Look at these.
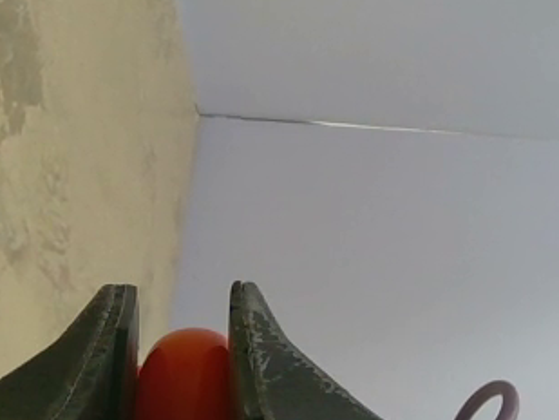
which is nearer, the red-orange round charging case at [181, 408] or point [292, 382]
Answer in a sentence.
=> Between the red-orange round charging case at [181, 408] and point [292, 382], the one more in the foreground is point [292, 382].
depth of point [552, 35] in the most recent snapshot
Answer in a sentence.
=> The picture puts point [552, 35] in the most recent snapshot at a depth of 76.2cm.
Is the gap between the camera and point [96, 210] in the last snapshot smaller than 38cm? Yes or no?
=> no
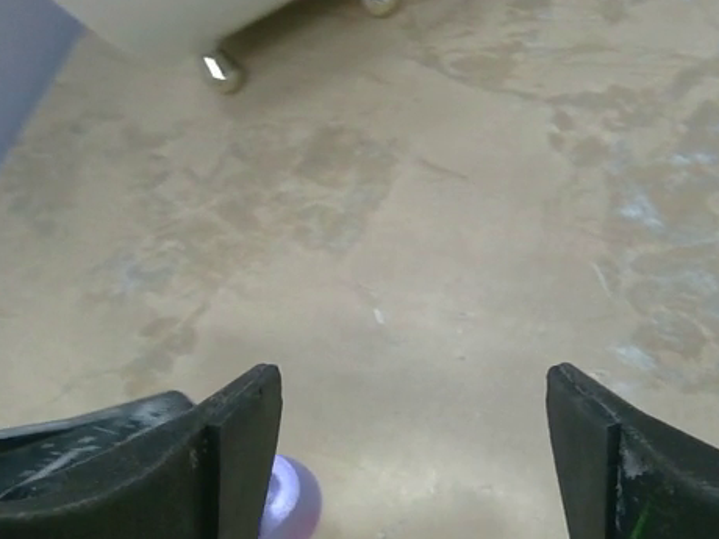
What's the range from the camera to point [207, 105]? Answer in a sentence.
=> The picture puts point [207, 105] at a depth of 47.2cm.
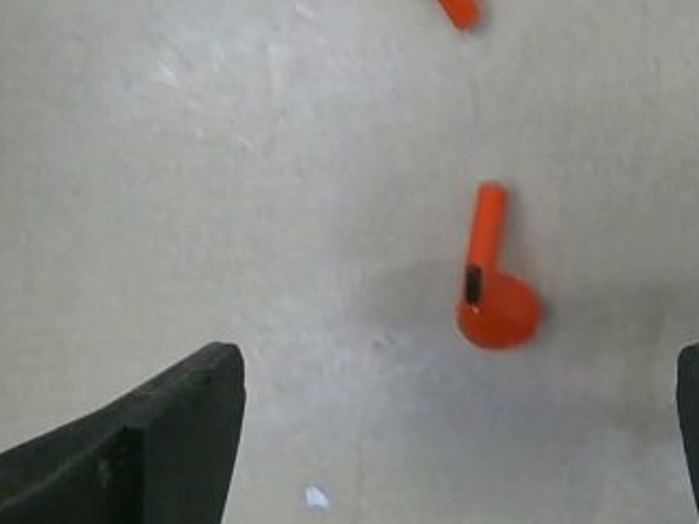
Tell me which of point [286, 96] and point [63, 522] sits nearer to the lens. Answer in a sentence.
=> When point [286, 96] and point [63, 522] are compared by distance to the camera, the closer is point [63, 522].
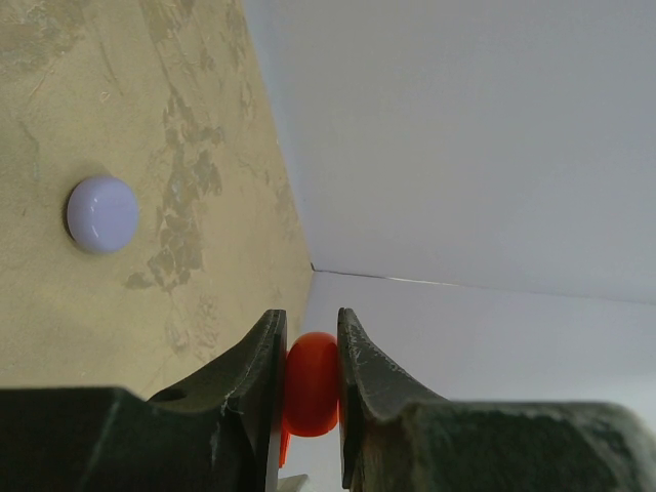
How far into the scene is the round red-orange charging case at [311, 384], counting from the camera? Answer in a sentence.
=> Looking through the camera, the round red-orange charging case at [311, 384] is about 12.9cm away.
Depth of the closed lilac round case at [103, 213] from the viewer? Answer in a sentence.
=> The estimated depth of the closed lilac round case at [103, 213] from the camera is 24.2cm.
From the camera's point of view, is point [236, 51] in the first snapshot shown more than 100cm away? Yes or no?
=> no
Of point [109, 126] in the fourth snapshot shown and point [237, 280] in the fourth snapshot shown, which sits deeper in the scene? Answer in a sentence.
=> Of point [109, 126] in the fourth snapshot shown and point [237, 280] in the fourth snapshot shown, the camera is farther from point [237, 280] in the fourth snapshot shown.
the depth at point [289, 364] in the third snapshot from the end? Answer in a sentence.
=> The range from the camera to point [289, 364] in the third snapshot from the end is 33.7cm.
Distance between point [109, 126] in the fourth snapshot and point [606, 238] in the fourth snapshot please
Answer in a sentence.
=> From point [109, 126] in the fourth snapshot to point [606, 238] in the fourth snapshot it is 80.7cm.
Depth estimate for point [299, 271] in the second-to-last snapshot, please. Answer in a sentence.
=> Seen from the camera, point [299, 271] in the second-to-last snapshot lies at a depth of 18.6cm.
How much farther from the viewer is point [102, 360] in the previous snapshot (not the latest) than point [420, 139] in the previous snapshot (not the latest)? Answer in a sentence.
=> From the viewpoint, point [102, 360] in the previous snapshot (not the latest) is farther than point [420, 139] in the previous snapshot (not the latest) by approximately 3.7cm.
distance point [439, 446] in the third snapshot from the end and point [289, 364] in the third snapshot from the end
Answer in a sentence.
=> Point [439, 446] in the third snapshot from the end and point [289, 364] in the third snapshot from the end are 10.0cm apart.
